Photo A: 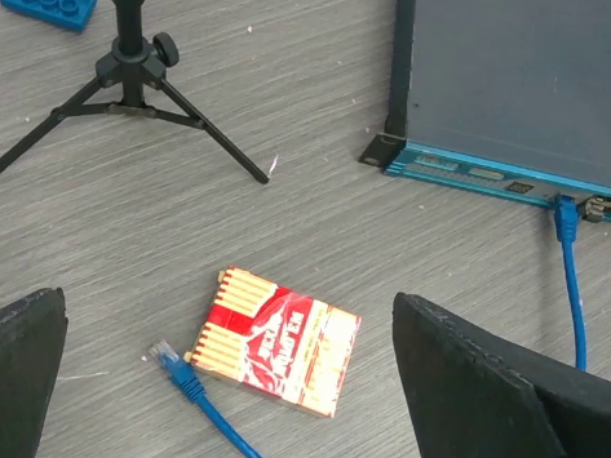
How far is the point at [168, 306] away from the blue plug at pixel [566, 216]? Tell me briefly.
Roughly 28.9 cm in a straight line.
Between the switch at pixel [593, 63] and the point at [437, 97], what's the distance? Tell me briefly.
My estimate is 14.0 cm.
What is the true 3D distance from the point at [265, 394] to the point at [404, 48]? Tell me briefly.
About 27.5 cm apart.
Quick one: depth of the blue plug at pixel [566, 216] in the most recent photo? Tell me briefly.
That's 42.4 cm.
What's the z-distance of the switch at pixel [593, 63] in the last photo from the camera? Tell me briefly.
45.4 cm or so.
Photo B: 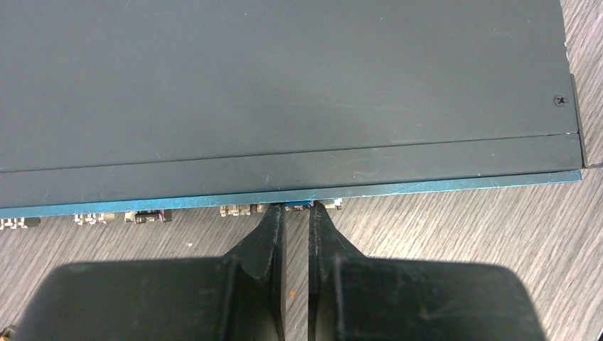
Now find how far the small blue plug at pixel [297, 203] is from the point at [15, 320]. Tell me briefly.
17.7 cm or so.
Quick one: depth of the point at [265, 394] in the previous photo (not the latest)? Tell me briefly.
Around 32.9 cm.
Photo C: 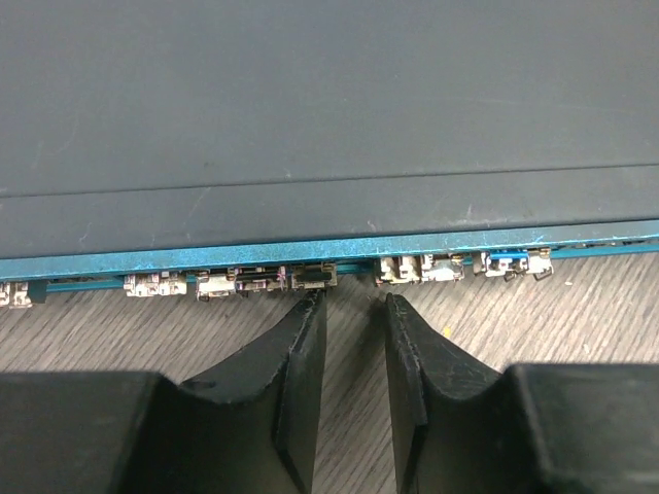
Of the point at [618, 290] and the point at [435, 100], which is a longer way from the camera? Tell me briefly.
The point at [618, 290] is further.
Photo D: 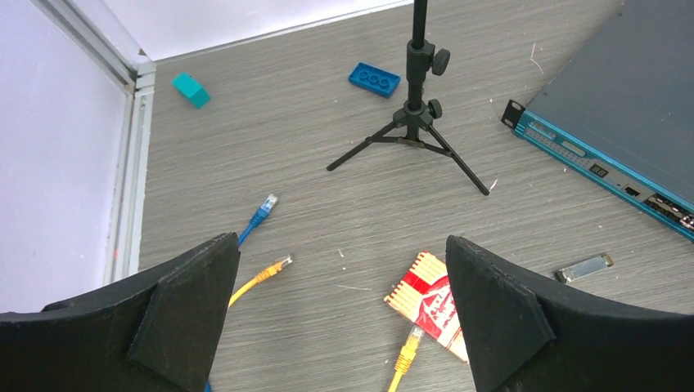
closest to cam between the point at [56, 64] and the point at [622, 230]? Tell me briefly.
It's the point at [622, 230].
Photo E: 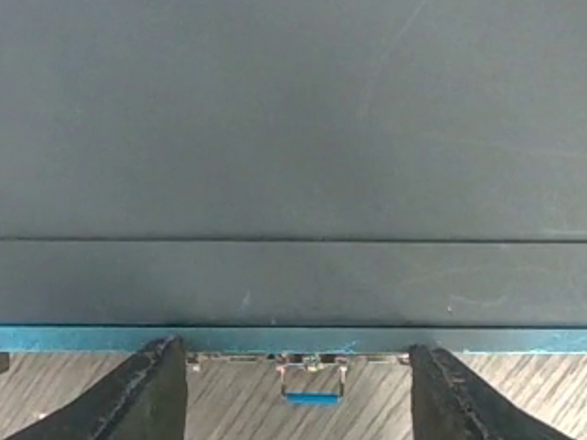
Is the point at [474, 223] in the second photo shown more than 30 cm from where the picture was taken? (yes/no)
No.
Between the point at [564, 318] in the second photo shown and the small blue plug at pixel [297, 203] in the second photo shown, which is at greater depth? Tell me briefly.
I'd go with the point at [564, 318] in the second photo shown.
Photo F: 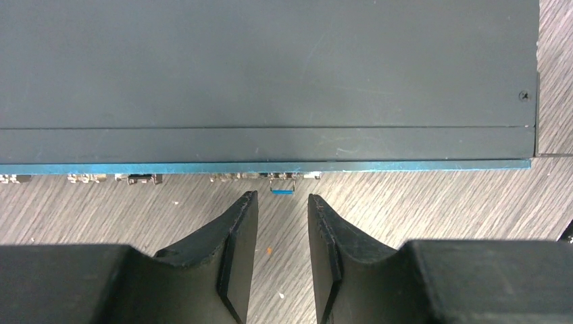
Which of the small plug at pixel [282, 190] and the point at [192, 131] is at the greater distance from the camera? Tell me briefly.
The more distant is the small plug at pixel [282, 190].
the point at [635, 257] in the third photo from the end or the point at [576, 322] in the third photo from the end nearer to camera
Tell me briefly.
The point at [576, 322] in the third photo from the end is closer.
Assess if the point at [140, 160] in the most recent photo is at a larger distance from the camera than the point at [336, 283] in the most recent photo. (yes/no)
Yes.
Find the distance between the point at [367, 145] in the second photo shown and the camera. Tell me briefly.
Roughly 13.0 cm from the viewpoint.
